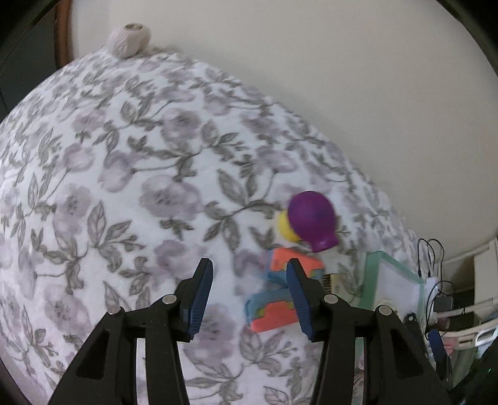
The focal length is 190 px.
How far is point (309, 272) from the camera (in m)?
0.21
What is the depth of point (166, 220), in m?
0.20
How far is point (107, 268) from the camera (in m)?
0.16
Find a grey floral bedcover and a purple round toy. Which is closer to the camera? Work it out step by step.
Grey floral bedcover: pixel (149, 163), depth ~ 21.4 cm
Purple round toy: pixel (310, 212), depth ~ 19.1 cm
Compare the depths: 19.1 < 21.4
Closer to the camera: purple round toy
